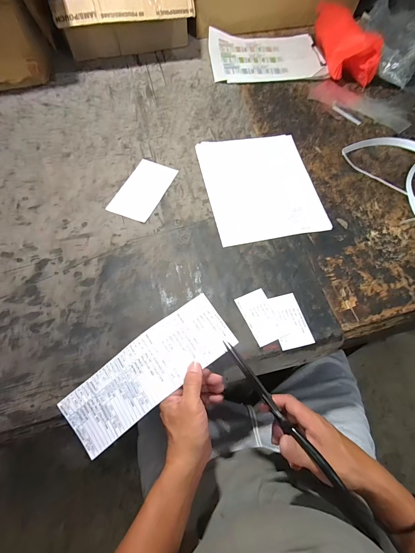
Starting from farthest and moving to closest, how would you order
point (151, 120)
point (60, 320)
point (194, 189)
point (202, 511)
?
point (151, 120) → point (194, 189) → point (60, 320) → point (202, 511)

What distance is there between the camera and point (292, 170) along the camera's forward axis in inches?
24.07

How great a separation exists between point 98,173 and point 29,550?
1.242 m

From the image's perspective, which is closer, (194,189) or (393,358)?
(194,189)

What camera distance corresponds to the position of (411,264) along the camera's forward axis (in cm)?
50.0

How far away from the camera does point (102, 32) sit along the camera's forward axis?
0.722m

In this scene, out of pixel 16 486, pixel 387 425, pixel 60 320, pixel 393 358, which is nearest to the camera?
pixel 60 320

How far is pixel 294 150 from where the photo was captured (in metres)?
0.634

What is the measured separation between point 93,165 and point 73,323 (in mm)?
353

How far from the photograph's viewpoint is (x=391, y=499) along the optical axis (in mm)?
299

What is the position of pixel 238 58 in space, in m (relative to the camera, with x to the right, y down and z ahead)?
(0.086, -0.617, 0.775)

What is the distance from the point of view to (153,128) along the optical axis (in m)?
0.659

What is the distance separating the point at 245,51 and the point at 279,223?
23.67 inches

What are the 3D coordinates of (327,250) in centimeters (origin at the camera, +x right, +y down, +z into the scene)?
(22.6, -4.8, 51.7)

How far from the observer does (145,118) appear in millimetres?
672

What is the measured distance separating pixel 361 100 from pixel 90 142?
27.33 inches

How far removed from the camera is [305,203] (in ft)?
1.868

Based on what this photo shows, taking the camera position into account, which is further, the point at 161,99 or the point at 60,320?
the point at 161,99

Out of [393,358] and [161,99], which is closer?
[161,99]

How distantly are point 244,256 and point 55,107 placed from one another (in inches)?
23.67

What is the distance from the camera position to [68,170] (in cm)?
58.7

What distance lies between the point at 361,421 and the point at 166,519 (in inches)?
16.04

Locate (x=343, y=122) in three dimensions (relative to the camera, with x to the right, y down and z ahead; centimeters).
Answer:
(33.9, -38.3, 68.3)
